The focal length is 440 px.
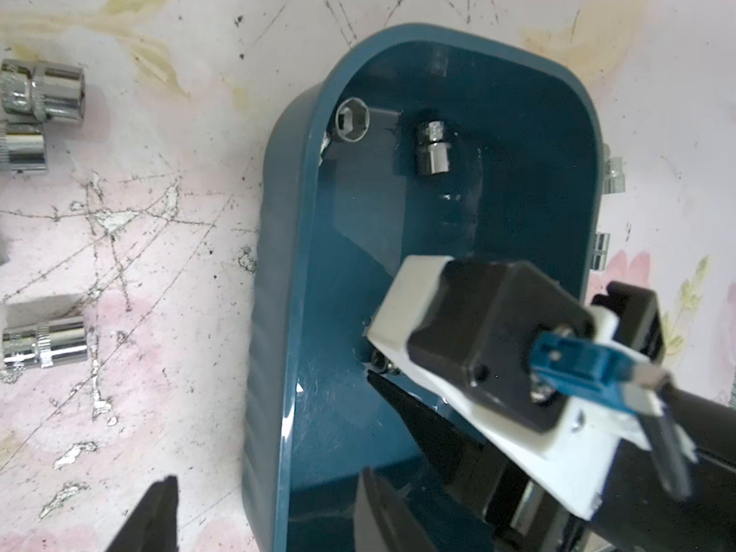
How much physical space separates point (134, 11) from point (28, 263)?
0.339 ft

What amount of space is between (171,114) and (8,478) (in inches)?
6.25

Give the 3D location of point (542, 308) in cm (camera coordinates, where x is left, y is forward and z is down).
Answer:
(-4.6, 13.4, 0.8)

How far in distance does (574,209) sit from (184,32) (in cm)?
20.3

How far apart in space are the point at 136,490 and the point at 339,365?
118 mm

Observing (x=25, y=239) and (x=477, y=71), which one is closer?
(x=25, y=239)

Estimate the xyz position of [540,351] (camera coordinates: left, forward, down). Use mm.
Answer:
(-45, 134, 19)

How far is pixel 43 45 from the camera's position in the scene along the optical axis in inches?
5.44

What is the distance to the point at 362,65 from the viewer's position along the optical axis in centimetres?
15.0

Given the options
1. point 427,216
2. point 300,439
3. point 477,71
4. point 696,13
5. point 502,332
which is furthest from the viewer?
point 696,13

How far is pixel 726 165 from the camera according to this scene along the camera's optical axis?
479 millimetres

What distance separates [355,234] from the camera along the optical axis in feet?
0.778

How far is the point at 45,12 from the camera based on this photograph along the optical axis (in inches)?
5.38

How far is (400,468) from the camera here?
0.290 meters

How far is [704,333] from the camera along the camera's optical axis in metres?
0.519

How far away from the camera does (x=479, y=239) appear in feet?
0.943

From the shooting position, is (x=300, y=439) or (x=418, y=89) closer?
(x=418, y=89)
